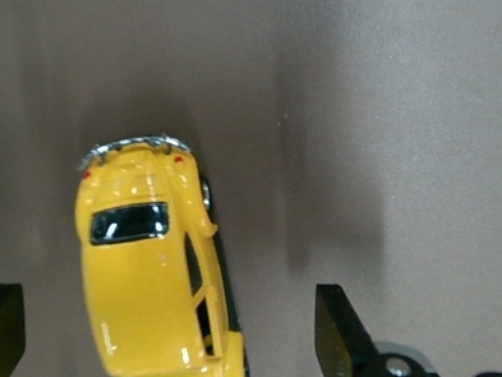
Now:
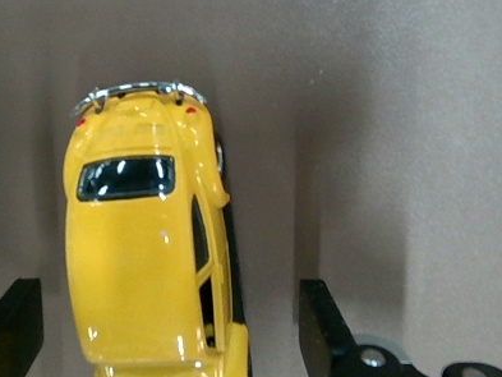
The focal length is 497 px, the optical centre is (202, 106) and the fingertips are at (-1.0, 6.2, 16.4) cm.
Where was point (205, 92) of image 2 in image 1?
[188, 139]
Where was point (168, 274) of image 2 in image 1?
[170, 302]
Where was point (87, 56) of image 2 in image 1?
[88, 107]
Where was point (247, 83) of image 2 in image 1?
[226, 111]
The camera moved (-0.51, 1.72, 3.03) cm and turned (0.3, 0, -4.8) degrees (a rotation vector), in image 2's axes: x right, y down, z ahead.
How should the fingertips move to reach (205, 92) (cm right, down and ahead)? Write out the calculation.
Same point in image 1: (188, 139)
Lens distortion: small
With the camera's turn undone = (188, 139) rotated by (-0.3, 0, 4.8) degrees = (185, 140)
Parallax in y = 140 − 92 = 48 px
Pixels from centre = 140 − 106 = 34 px
Depth = (focal length × move down − pixels from centre × move ahead) / parallax = (497 × 1.72 − 34 × 3.03) / 48 = (854.84 − 103.02) / 48 = 751.82 / 48 = 15.7 cm
Right of the camera = (x − centre x) × depth / focal length = (205 − 202) × 15.7 / 497 = 0.1 cm
Down from the camera = (y − centre y) × depth / focal length = (92 − 106) × 15.7 / 497 = -0.4 cm
From the fingertips = (right, down, depth) − fingertips = (0.1, -0.4, 15.7) − (-1.0, 6.2, 16.4) = (1.1, -6.6, -0.7) cm
Between the fingers? no
